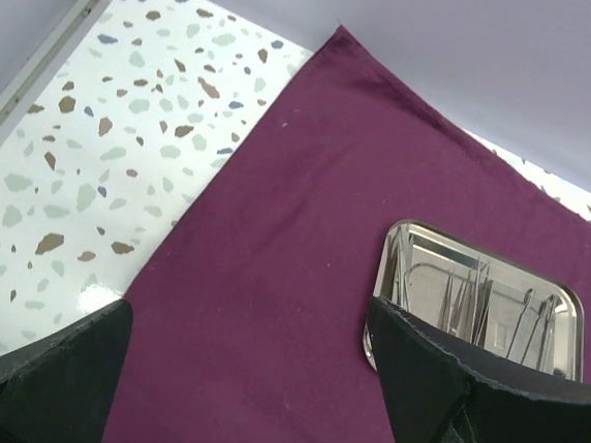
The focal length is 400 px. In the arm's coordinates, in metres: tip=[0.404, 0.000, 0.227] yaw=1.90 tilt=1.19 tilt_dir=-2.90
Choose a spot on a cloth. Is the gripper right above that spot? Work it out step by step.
Cloth: pixel (250, 384)
Going straight down, the gripper lands at: (201, 347)
Gap right in the image ≈ 0.042 m
Gap up in the image ≈ -0.030 m
Image right, in the arm's axes = (cos(yaw), sin(yaw)) = (cos(1.90), sin(1.90)) = (-0.323, 0.946)
Image up, in the arm's axes = (-sin(yaw), cos(yaw)) = (-0.946, -0.323)
Move = gap right · image right + gap up · image up = 0.042 · (-0.323, 0.946) + (-0.030) · (-0.946, -0.323) = (0.015, 0.049) m
Goal = tip + move = (0.404, 0.000) + (0.015, 0.049) = (0.419, 0.049) m
Length of the move = √(0.015² + 0.049²) = 0.051 m
Lined up (within 0.02 m)? 0.051 ≥ 0.02, so no
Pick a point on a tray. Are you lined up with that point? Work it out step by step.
Tray: pixel (468, 291)
Going straight down, the gripper lands at: (201, 347)
Gap right in the image ≈ 0.274 m
Gap up in the image ≈ 0.061 m
Image right, in the arm's axes = (cos(yaw), sin(yaw)) = (cos(1.90), sin(1.90)) = (-0.323, 0.946)
Image up, in the arm's axes = (-sin(yaw), cos(yaw)) = (-0.946, -0.323)
Move = gap right · image right + gap up · image up = 0.274 · (-0.323, 0.946) + 0.061 · (-0.946, -0.323) = (-0.146, 0.240) m
Goal = tip + move = (0.404, 0.000) + (-0.146, 0.240) = (0.258, 0.240) m
Length of the move = √((-0.146)² + 0.240²) = 0.281 m
Lined up (within 0.02 m)? 0.281 ≥ 0.02, so no
